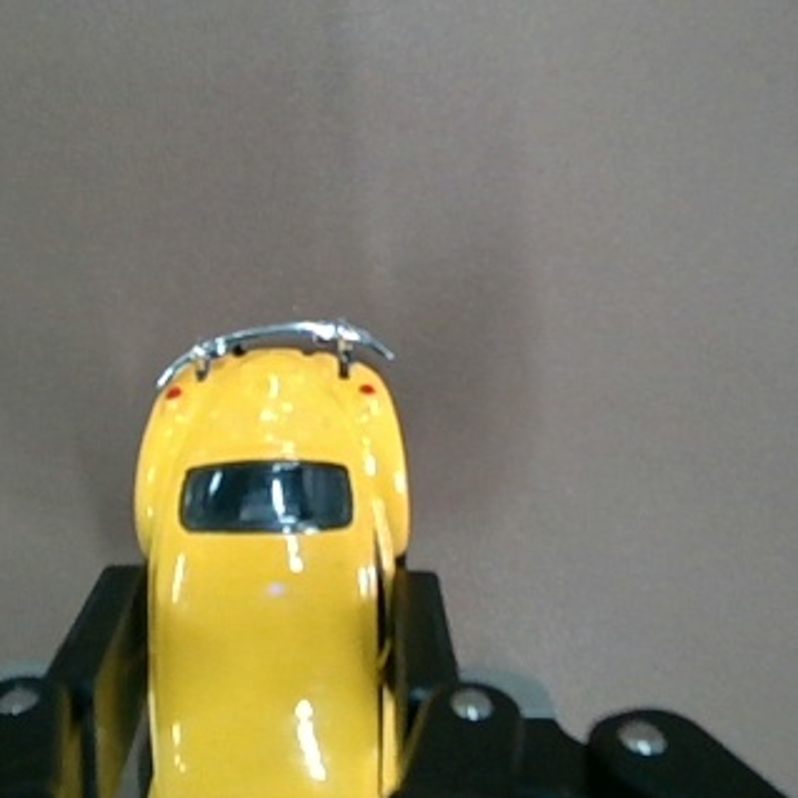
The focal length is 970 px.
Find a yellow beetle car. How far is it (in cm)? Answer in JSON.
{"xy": [268, 501], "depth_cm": 14.7}
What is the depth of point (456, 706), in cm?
11.5
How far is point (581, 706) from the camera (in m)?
0.177
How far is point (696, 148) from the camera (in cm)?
17.6
